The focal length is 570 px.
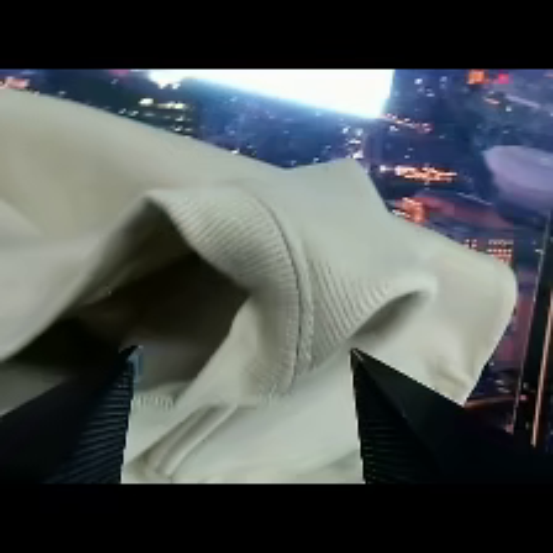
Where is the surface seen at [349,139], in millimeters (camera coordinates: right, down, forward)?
(77, -116, 398)

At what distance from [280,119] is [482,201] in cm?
16.8

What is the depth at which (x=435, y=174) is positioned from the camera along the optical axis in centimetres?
41.6

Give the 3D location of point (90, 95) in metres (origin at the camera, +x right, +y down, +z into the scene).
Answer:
(-0.093, -0.131, 0.354)

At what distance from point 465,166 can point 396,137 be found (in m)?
0.060

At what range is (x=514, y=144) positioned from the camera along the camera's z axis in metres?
0.428

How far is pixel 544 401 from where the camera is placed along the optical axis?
0.464 m

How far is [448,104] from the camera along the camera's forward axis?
41.3cm

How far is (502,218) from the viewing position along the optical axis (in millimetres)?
432

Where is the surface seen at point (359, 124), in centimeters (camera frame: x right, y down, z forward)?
(8.4, -12.7, 39.9)

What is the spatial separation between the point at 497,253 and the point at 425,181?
0.083 meters

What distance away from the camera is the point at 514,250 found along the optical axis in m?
0.439

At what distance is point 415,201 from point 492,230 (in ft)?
0.226

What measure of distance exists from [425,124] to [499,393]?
0.718 feet

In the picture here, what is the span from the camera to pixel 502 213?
1.417ft

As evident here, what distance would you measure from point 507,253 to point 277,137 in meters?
0.202

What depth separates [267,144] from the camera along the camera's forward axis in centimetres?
38.4

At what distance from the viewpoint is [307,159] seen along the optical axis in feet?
1.289
